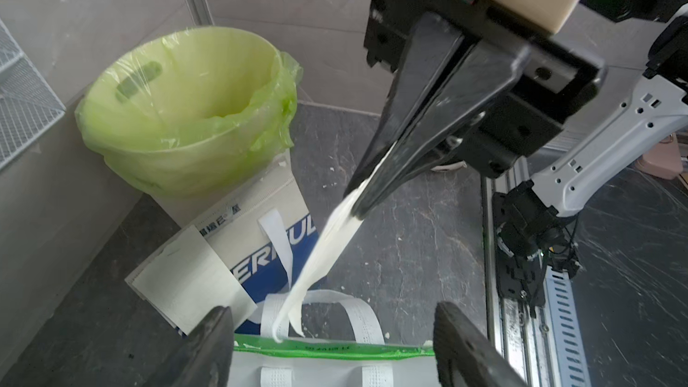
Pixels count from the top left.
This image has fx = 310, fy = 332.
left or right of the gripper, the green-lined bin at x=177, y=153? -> Left
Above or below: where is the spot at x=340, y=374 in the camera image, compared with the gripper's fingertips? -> Below
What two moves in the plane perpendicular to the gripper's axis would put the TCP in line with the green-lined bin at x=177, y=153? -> Left: 0.17 m, down: 0.07 m
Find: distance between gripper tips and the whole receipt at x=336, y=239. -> 0.04 m
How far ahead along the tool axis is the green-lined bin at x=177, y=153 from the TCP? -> 0.25 m
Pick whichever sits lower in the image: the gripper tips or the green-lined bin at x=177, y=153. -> The gripper tips
